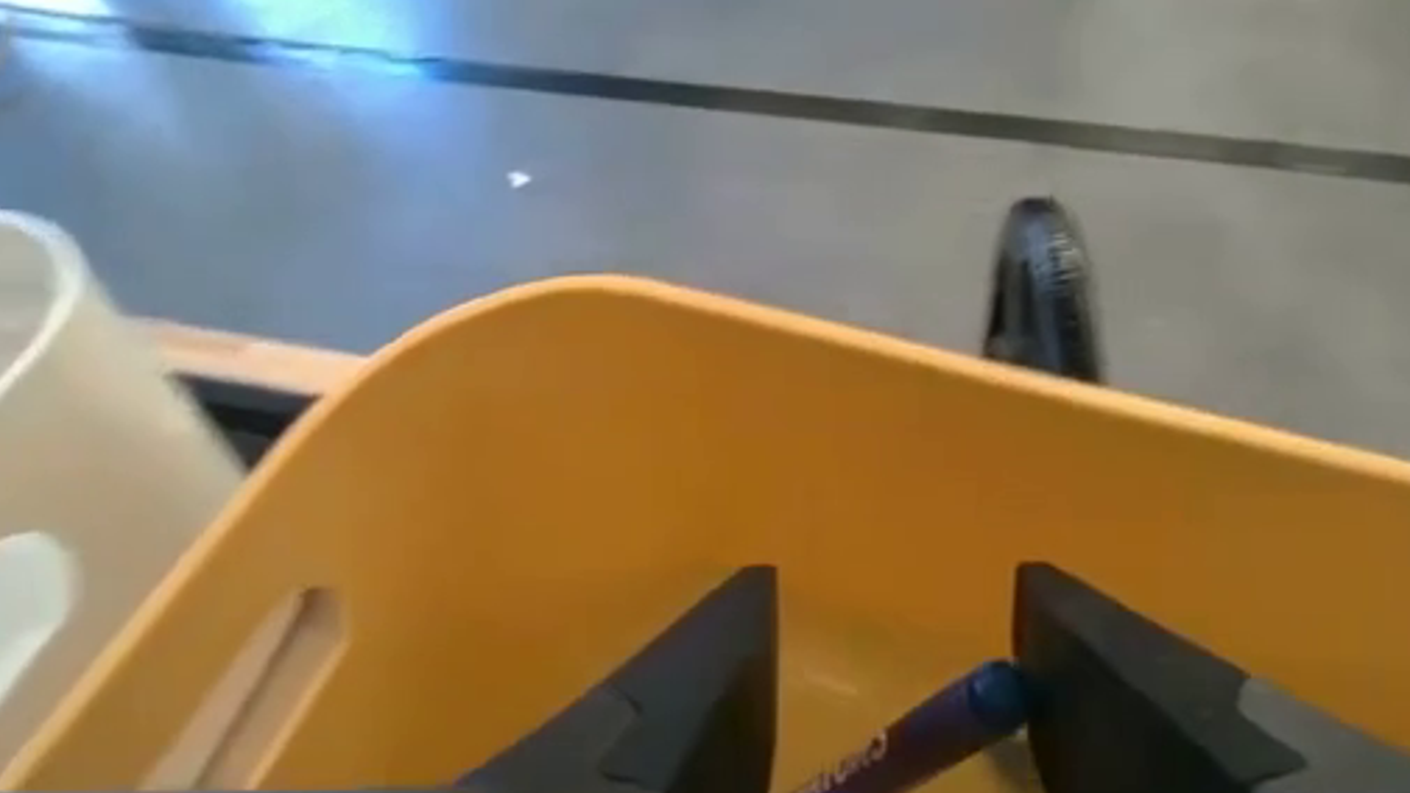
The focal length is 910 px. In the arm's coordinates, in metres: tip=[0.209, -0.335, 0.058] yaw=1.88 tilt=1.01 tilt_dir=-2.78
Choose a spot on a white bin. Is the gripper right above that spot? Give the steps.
White bin: at (73, 473)
Going straight down, the gripper lands at: (910, 777)
Error right in the picture ≈ -0.127 m
Error up in the picture ≈ 0.029 m
Picture right, in the arm's axes = (cos(yaw), sin(yaw)) = (cos(1.88), sin(1.88)) = (-0.304, 0.953)
Picture up, in the arm's axes = (-sin(yaw), cos(yaw)) = (-0.953, -0.304)
Move = error right * picture right + error up * picture up = -0.127 * (-0.304, 0.953) + 0.029 * (-0.953, -0.304) = (0.011, -0.130) m
Target = tip + move = (0.209, -0.335) + (0.011, -0.130) = (0.220, -0.465) m
Distance to move = sqrt(0.011^2 + (-0.130)^2) = 0.130 m
Lined up (within 0.02 m)? 0.130 >= 0.02, so no
